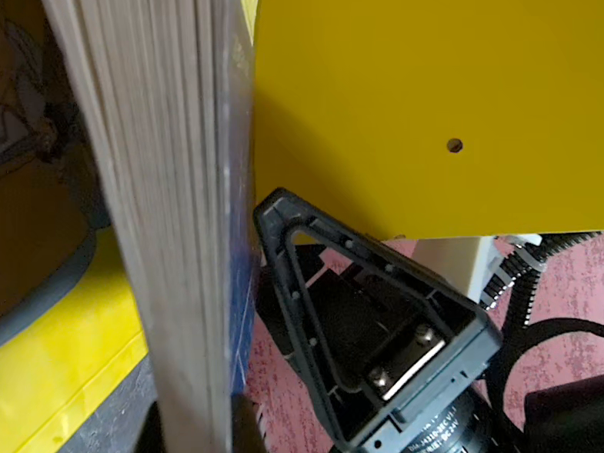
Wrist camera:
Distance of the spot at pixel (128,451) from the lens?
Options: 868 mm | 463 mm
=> 463 mm
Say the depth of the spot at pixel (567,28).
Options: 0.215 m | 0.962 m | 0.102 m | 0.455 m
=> 0.215 m
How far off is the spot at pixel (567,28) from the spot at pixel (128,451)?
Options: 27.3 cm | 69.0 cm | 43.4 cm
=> 43.4 cm
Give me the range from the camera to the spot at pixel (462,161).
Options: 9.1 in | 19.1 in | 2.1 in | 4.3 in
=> 9.1 in
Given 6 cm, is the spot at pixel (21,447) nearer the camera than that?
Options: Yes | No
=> No
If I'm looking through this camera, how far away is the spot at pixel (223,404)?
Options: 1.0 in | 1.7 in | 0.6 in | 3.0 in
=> 3.0 in
